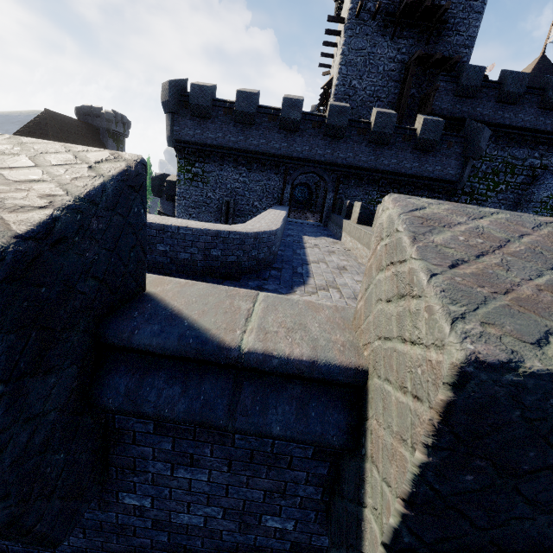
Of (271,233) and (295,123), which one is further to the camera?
(295,123)

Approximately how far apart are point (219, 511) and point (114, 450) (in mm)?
907

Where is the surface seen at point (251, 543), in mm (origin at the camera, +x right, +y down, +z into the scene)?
(-201, 2114, 2186)

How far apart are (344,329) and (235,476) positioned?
4.32ft

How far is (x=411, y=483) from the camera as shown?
3.43 feet

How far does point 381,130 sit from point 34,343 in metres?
20.7

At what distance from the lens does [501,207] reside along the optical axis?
22203 millimetres

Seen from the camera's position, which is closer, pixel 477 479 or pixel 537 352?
pixel 537 352

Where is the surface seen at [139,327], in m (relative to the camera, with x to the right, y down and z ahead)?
(-0.83, 0.31, 1.67)

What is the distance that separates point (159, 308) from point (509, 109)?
27.9m

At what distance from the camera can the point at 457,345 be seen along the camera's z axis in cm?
93

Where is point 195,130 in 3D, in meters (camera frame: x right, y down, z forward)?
(-5.54, -9.98, 18.95)

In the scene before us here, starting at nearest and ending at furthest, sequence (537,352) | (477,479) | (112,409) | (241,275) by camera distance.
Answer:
(537,352), (477,479), (112,409), (241,275)

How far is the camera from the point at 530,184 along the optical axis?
21.6 metres

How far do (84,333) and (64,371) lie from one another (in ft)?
0.68

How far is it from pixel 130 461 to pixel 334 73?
28.6 meters

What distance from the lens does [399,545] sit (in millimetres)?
1104

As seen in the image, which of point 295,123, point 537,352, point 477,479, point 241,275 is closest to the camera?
point 537,352

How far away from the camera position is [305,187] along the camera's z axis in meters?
38.2

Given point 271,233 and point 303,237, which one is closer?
point 271,233

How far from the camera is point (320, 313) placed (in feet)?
7.42

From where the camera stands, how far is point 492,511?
1.03 meters

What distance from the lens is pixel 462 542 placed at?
42.5 inches
